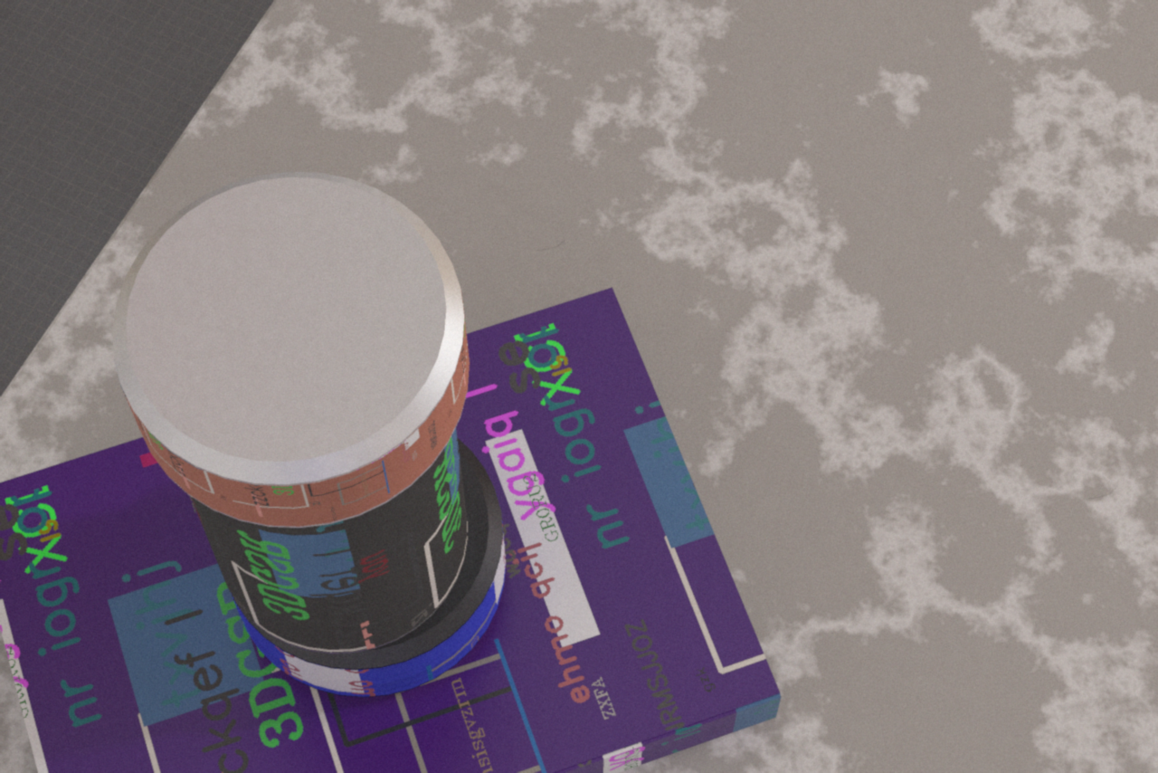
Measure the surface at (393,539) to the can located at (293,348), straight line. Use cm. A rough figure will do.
about 7 centimetres

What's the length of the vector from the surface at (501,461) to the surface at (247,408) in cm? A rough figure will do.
about 20 centimetres

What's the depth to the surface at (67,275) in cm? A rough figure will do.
about 151 centimetres

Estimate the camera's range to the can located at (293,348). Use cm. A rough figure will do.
about 54 centimetres

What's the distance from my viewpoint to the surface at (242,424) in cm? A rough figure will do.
about 53 centimetres

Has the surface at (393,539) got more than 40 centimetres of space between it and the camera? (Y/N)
Y

